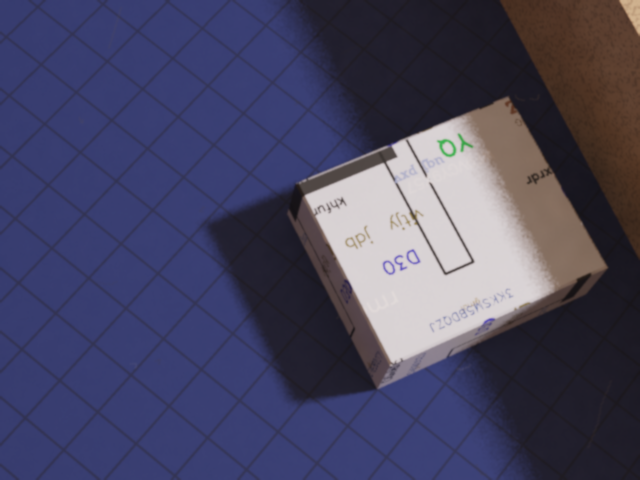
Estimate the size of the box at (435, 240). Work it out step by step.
Physical size ≈ 8.4 cm
Opposite edges: (327, 290), (559, 185)
Size in the image = √((559 − 327)² + (290 − 185)²) = 255 px
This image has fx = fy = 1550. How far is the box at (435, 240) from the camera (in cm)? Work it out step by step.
Distance = focal length × physical size / size in the image = 1550 × 8.4 / 255 = 51.1 cm
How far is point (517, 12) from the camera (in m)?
0.556
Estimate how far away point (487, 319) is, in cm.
49.1
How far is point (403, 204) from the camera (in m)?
0.502
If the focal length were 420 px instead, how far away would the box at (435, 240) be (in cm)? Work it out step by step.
Distance = focal length × physical size / size in the image = 420 × 8.4 / 255 = 13.8 cm
